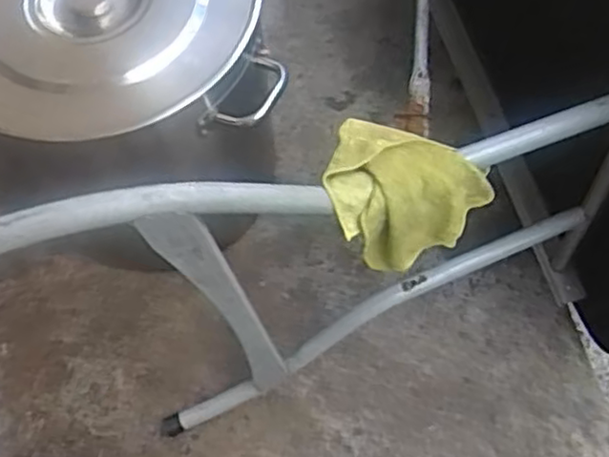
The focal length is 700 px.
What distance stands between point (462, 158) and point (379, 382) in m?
0.529

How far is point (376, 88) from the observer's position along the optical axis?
138.8cm

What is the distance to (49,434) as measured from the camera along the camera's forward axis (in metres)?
1.110

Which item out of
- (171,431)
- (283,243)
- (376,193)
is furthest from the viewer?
(283,243)

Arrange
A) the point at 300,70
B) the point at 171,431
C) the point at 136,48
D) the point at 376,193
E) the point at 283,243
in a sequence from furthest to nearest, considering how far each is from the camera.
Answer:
1. the point at 300,70
2. the point at 283,243
3. the point at 171,431
4. the point at 136,48
5. the point at 376,193

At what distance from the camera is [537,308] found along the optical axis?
47.65 inches

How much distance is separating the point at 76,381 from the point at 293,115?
629 mm

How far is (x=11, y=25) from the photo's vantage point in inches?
35.82

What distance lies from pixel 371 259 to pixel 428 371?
422mm

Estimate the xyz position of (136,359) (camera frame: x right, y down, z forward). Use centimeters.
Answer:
(-27.7, 21.6, 116.4)

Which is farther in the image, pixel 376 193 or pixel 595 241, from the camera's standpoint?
pixel 595 241

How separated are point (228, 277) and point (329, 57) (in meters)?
0.830

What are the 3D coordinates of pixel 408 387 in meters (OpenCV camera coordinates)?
(0.170, 0.261, 1.143)

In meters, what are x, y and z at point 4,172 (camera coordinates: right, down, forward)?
(-0.573, -0.107, 1.351)

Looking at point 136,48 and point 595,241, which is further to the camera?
point 595,241

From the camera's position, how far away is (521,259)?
1.238 metres

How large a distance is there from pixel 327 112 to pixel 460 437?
664 mm

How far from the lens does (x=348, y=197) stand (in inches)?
27.89

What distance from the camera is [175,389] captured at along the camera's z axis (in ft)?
3.725

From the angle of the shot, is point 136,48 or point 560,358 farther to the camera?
point 560,358

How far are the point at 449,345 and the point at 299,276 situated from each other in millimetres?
282

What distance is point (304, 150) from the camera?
1.338m

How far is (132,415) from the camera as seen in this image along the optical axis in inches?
44.08
